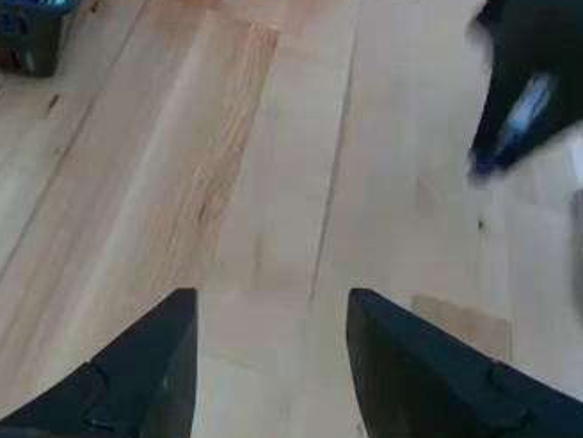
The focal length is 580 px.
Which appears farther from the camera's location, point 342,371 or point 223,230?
point 223,230

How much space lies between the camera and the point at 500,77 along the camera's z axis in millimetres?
236

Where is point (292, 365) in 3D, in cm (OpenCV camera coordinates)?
(0.0, 5.6, 22.3)

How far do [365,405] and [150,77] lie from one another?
9.11 inches

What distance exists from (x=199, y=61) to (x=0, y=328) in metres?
0.172

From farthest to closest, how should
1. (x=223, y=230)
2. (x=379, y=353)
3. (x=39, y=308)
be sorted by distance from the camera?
(x=223, y=230) → (x=39, y=308) → (x=379, y=353)

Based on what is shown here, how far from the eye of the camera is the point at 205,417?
202mm

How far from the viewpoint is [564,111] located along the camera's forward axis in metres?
0.233

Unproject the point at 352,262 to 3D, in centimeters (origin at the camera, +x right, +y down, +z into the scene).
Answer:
(2.6, 1.9, 25.8)

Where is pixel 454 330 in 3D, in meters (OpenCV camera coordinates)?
(0.068, 0.047, 0.253)

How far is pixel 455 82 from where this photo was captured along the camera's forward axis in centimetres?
35.2

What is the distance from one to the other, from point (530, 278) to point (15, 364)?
0.743ft

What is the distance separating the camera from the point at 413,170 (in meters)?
0.301

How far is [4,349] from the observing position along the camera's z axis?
0.194m

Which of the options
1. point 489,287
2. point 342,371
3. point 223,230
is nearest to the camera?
point 342,371

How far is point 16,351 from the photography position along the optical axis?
19.5 centimetres

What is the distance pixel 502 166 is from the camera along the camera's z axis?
0.898ft

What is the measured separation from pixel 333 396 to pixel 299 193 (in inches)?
3.72

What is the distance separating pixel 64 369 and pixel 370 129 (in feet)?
0.634

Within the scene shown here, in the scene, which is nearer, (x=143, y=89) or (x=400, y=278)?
(x=400, y=278)

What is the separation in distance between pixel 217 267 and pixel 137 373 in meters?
0.168

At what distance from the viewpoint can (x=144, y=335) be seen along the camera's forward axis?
0.268ft

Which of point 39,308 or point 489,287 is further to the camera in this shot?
point 489,287
